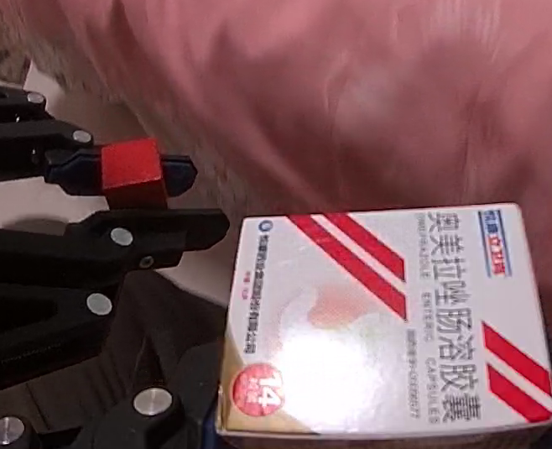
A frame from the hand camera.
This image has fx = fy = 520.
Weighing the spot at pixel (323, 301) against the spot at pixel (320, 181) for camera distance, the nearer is the spot at pixel (323, 301).
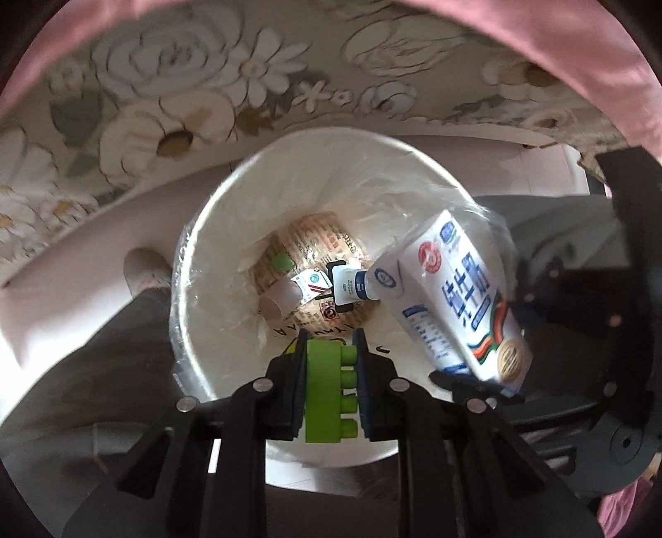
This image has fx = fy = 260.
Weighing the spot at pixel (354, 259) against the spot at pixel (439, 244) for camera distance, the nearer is the spot at pixel (439, 244).
